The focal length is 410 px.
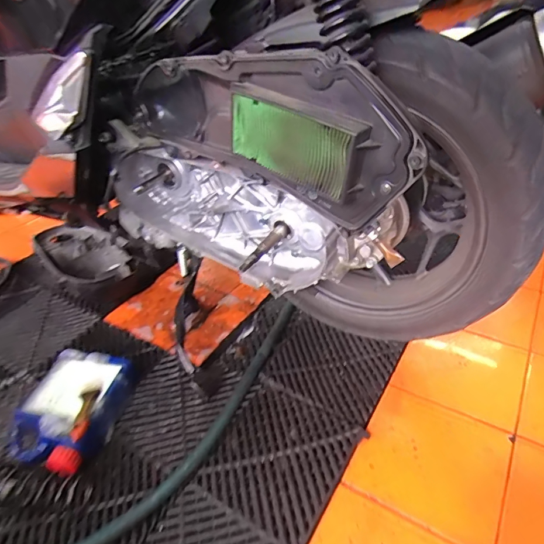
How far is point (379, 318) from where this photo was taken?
697 mm

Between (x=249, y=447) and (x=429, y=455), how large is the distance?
274 mm

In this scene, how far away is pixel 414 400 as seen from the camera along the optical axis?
691 millimetres

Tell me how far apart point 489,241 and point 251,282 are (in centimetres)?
35.5

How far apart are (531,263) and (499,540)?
1.164ft

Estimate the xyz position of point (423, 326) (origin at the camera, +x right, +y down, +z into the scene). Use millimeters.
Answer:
(243, 88, 662)

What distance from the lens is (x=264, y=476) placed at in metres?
0.602

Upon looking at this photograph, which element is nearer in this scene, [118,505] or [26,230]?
[118,505]

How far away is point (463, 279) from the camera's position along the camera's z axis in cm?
58.6

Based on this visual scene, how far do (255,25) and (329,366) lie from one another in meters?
0.639

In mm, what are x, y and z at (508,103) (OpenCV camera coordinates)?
(267, -190, 468)

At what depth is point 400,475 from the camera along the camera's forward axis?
594mm

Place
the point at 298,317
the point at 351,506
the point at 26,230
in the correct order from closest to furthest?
the point at 351,506 → the point at 298,317 → the point at 26,230

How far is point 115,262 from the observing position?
39.84 inches

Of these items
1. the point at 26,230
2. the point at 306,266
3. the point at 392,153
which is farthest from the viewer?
the point at 26,230

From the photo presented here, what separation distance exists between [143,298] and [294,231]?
18.10 inches

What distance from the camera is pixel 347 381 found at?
28.88 inches

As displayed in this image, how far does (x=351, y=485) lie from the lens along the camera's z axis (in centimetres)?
58.0

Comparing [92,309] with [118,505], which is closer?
[118,505]

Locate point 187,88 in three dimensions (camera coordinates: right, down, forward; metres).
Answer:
(-0.110, -0.240, 0.539)

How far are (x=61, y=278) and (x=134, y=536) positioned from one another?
54.0 centimetres

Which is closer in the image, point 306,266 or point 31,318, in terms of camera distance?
point 306,266

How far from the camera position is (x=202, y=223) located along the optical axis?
74.8 cm
